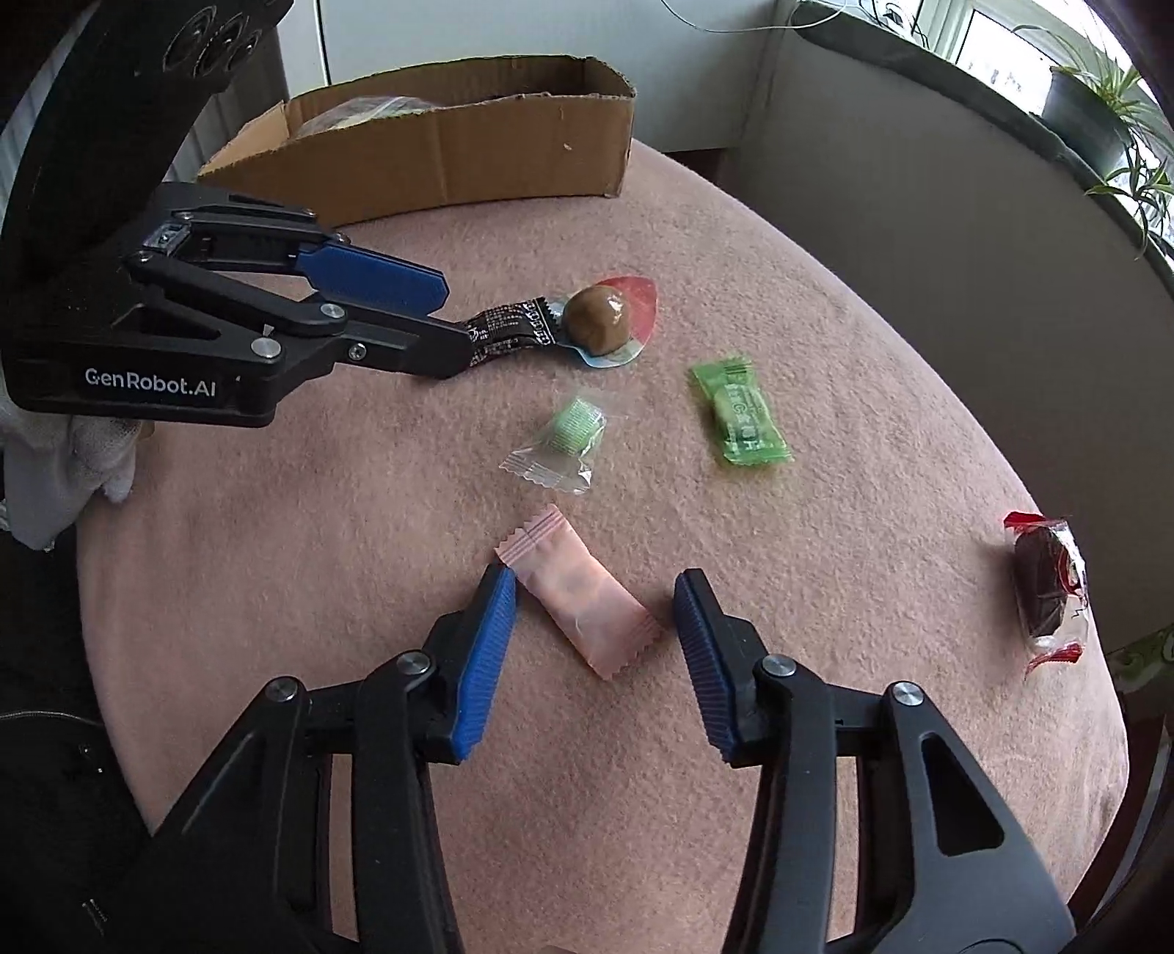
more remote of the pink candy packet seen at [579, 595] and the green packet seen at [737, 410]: the green packet
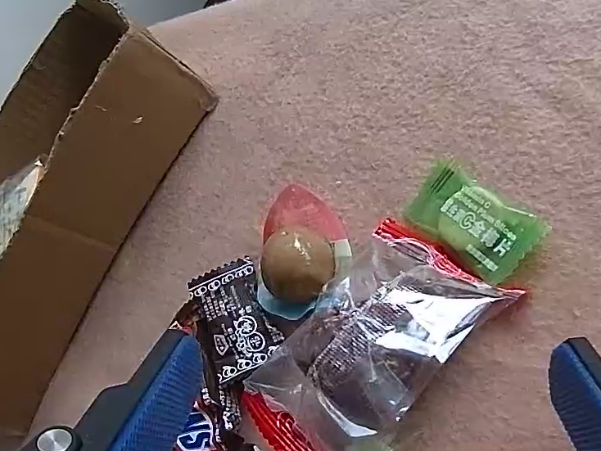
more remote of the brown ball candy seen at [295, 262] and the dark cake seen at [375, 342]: the brown ball candy
